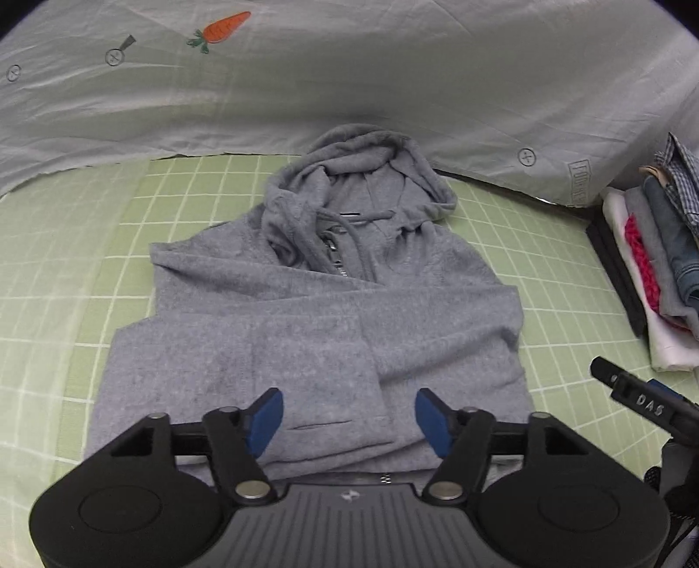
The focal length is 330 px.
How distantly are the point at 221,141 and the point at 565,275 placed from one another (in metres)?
0.507

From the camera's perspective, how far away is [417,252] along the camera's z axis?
0.311 meters

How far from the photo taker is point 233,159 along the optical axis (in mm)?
364

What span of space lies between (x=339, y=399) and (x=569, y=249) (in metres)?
0.455

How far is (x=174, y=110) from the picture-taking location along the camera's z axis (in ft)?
1.009

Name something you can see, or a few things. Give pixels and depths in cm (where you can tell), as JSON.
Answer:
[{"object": "sleeve cuff", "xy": [323, 419], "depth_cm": 19.0}, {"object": "green grid mat", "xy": [65, 271]}, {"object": "grey zip hoodie", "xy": [332, 314], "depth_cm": 23.8}]

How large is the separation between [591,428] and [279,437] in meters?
0.307

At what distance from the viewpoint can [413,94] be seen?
1.111 ft

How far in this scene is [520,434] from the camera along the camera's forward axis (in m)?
0.083

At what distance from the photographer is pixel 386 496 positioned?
0.192ft

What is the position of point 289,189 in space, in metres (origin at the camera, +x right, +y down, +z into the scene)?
(-0.066, -0.133, 0.319)

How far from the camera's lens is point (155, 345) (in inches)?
7.58

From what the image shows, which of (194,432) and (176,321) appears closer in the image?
(194,432)

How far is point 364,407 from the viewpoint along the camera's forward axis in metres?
0.201

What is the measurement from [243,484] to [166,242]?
25.1 cm

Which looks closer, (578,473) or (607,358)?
(578,473)

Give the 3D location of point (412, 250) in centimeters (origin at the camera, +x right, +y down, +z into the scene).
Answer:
(5.9, -6.5, 31.6)

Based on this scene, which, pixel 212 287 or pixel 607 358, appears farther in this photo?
pixel 607 358
